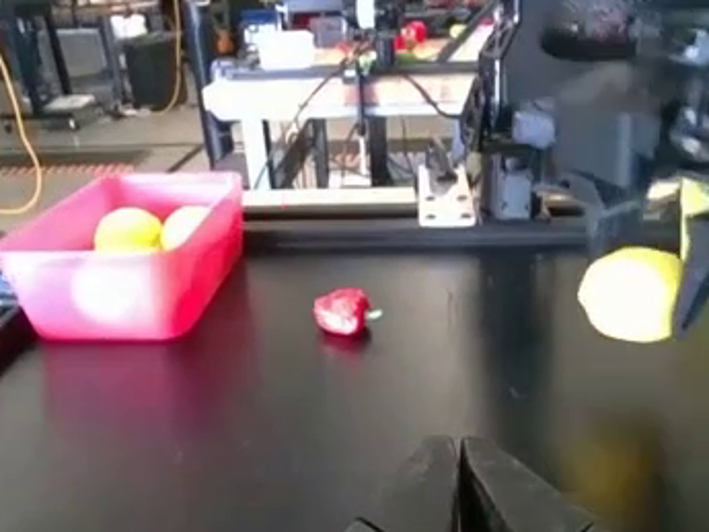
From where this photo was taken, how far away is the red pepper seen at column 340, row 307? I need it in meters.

0.449

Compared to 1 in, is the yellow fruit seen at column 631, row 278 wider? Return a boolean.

True

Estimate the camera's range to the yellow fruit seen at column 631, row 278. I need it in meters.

0.349

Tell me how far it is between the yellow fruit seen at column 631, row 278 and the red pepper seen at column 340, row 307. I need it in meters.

0.190

